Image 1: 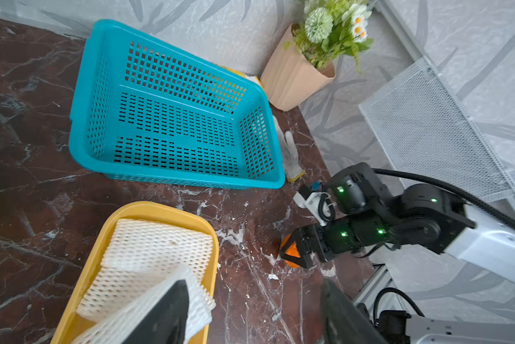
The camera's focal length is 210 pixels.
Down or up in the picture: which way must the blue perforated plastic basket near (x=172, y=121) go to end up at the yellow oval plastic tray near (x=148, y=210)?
Down.
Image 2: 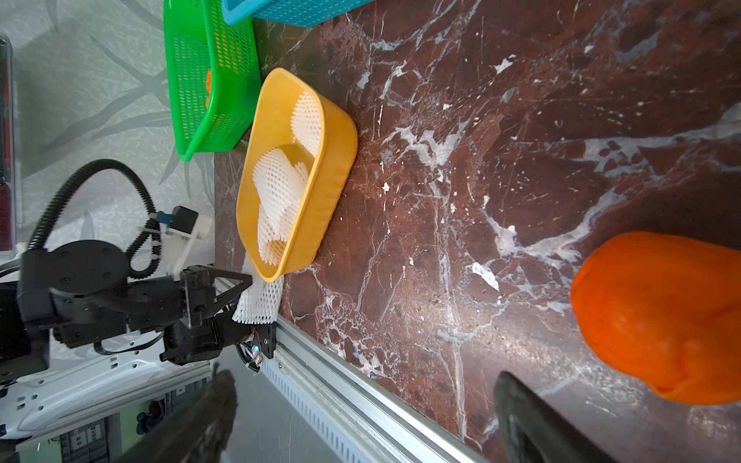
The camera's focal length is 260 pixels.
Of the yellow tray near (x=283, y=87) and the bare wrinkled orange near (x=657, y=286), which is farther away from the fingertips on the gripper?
The yellow tray.
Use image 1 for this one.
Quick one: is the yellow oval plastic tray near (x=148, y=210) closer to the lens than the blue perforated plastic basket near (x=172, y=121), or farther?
Closer.
